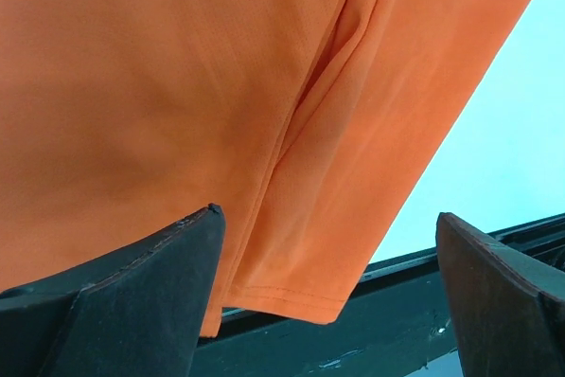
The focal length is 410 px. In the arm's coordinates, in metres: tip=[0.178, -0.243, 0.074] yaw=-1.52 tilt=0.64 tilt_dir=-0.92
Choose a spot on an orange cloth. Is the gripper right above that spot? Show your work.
Orange cloth: at (241, 75)
Going straight down, the gripper lands at: (271, 159)
Gap right in the picture ≈ -0.007 m
Gap up in the picture ≈ 0.038 m
Picture right, in the arm's axes = (cos(yaw), sin(yaw)) = (cos(-1.52), sin(-1.52)) = (0.051, -0.999)
Picture up, in the arm's axes = (-sin(yaw), cos(yaw)) = (0.999, 0.051)
Move = gap right · picture right + gap up · picture up = -0.007 · (0.051, -0.999) + 0.038 · (0.999, 0.051) = (0.038, 0.009) m
Target = tip + move = (0.178, -0.243) + (0.038, 0.009) = (0.216, -0.234) m
Distance to move = √(0.038² + 0.009²) = 0.039 m
Lined up (within 0.02 m)? 0.039 ≥ 0.02, so no
